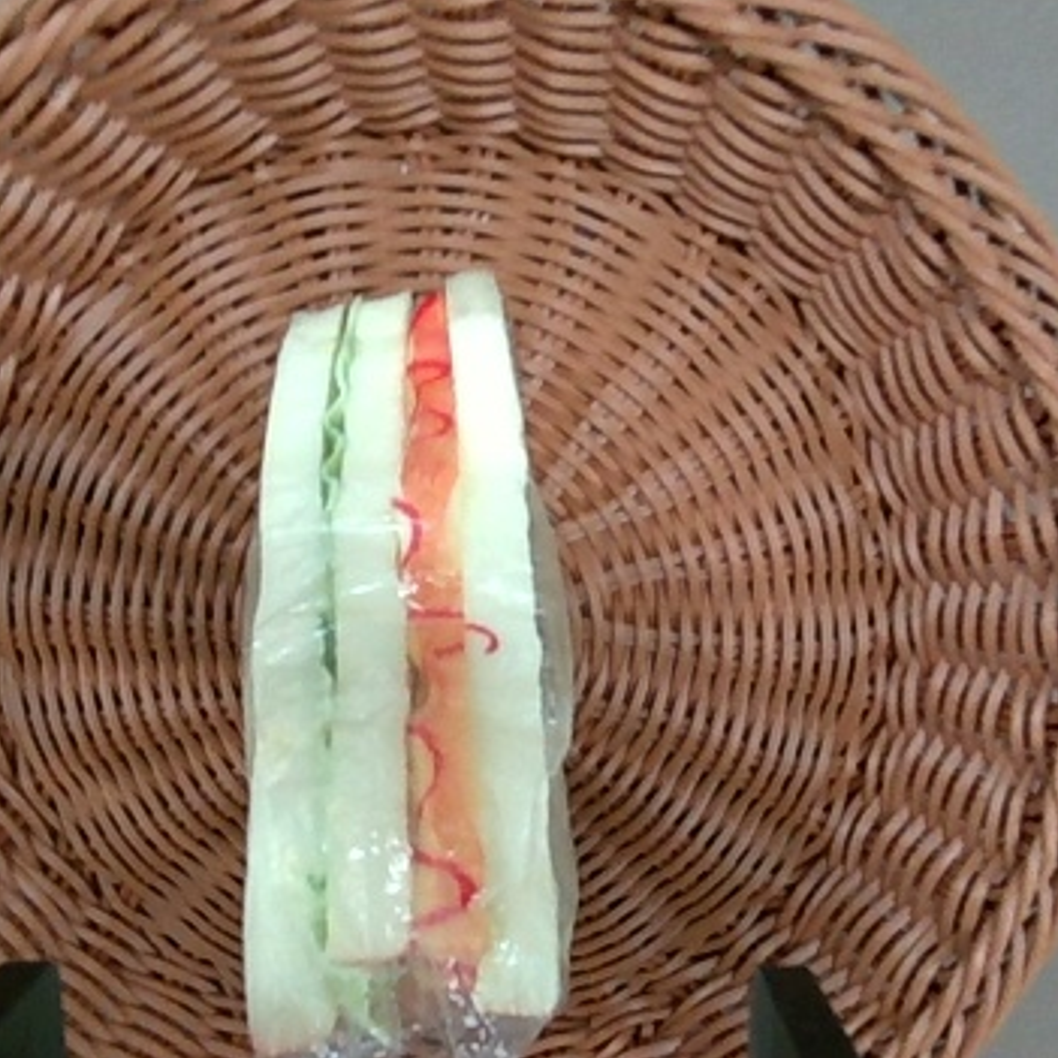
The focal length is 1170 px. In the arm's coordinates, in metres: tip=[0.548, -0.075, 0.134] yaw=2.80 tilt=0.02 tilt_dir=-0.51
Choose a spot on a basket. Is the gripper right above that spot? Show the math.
Basket: at (833, 429)
Going straight down, the gripper lands at: (420, 957)
Error right in the image ≈ 0.087 m
Error up in the image ≈ 0.074 m
Image right, in the arm's axes = (cos(yaw), sin(yaw)) = (cos(2.80), sin(2.80)) = (-0.942, 0.335)
Image up, in the arm's axes = (-sin(yaw), cos(yaw)) = (-0.335, -0.942)
Move = error right × image right + error up × image up = 0.087 × (-0.942, 0.335) + 0.074 × (-0.335, -0.942) = (-0.107, -0.041) m
Goal = tip + move = (0.548, -0.075) + (-0.107, -0.041) = (0.441, -0.116) m
Distance to move = √((-0.107)² + (-0.041)²) = 0.115 m
Lined up (within 0.02 m)? 0.115 ≥ 0.02, so no
